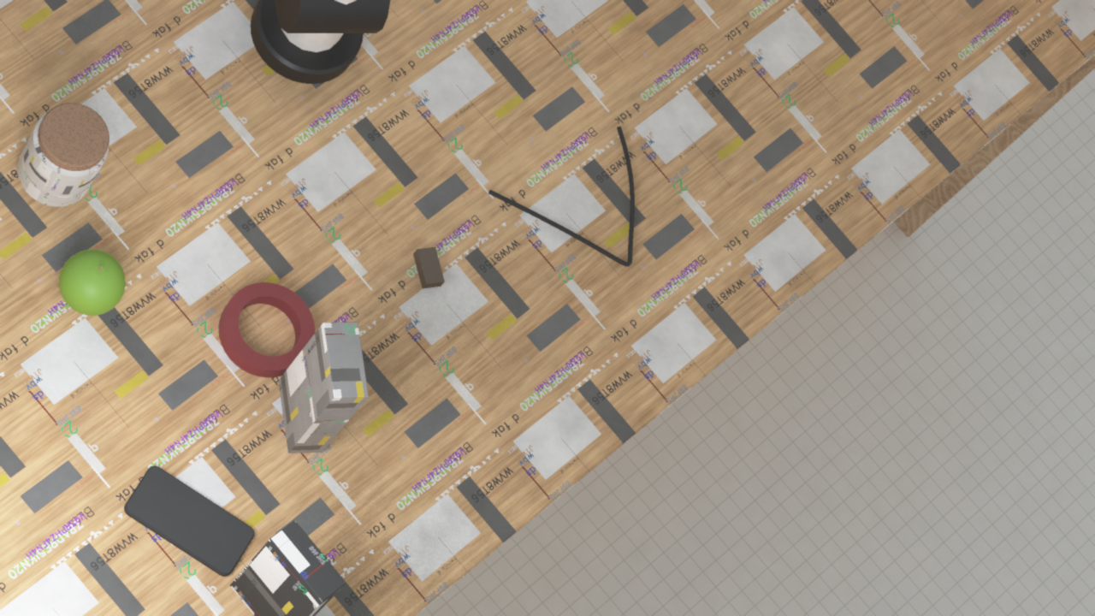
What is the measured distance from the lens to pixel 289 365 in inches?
161.50

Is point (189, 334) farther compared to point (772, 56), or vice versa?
point (772, 56)

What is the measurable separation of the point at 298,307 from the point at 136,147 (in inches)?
10.79

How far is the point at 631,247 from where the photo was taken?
4345mm

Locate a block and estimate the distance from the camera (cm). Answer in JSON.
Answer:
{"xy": [429, 268], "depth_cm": 422.3}

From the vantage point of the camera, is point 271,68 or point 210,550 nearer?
point 210,550

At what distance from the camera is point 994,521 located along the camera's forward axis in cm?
527.6

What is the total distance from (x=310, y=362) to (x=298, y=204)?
0.282 meters

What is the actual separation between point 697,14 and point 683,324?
17.26 inches

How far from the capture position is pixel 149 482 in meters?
4.003

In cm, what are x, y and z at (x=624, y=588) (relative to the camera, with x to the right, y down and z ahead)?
(11.0, 40.1, 501.9)

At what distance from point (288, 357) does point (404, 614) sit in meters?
0.331

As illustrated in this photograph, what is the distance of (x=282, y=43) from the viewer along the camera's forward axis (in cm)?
425.0

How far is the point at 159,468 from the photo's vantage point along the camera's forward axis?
4014mm

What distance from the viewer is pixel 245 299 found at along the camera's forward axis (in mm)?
4115

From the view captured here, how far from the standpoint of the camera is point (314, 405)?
399.1 cm

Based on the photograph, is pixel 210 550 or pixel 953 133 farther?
pixel 953 133

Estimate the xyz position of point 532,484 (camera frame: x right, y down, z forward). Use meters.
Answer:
(-0.018, 0.211, 4.180)
